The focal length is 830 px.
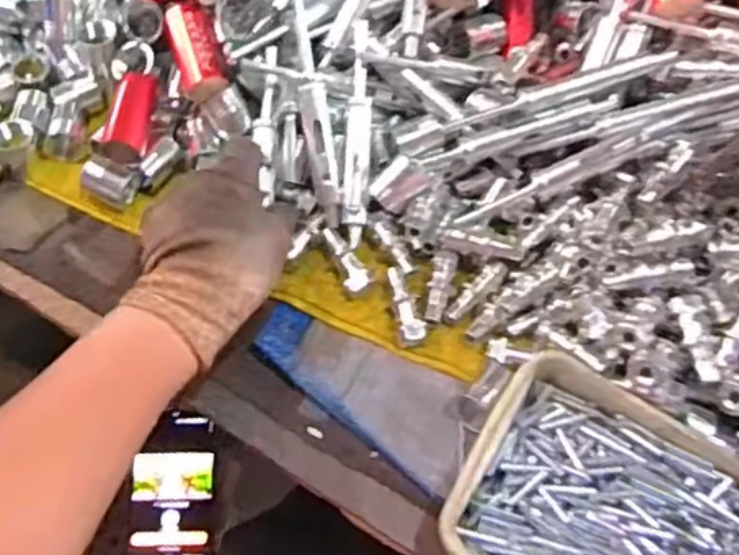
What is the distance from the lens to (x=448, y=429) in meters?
0.507

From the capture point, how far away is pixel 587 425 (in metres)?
0.502

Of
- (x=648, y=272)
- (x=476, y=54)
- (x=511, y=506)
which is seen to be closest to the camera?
(x=511, y=506)

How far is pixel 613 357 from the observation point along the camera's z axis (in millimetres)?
510

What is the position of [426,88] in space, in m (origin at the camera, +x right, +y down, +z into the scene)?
(0.039, -0.133, 0.586)

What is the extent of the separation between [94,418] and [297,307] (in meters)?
0.155

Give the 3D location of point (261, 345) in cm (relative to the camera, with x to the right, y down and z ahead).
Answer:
(-6.8, 4.2, 51.3)

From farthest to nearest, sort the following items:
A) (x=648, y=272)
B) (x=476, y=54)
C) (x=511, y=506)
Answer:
(x=476, y=54), (x=648, y=272), (x=511, y=506)

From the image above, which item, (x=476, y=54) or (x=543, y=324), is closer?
(x=543, y=324)

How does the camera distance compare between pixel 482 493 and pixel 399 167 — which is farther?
pixel 399 167

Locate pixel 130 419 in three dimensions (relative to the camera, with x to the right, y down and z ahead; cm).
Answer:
(-13.1, 7.8, 44.4)

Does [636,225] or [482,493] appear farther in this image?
[636,225]

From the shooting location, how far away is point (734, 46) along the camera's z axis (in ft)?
1.856

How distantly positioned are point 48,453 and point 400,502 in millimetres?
201

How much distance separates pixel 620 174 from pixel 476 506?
249 millimetres

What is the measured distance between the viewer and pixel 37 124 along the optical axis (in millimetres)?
574

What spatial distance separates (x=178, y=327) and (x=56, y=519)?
11.8cm

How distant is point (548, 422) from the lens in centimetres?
49.9

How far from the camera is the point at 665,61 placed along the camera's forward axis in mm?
568

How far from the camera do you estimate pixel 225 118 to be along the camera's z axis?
1.906ft

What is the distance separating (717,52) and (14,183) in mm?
491

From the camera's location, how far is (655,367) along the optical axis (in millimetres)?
485

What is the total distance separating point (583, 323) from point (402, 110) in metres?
0.206
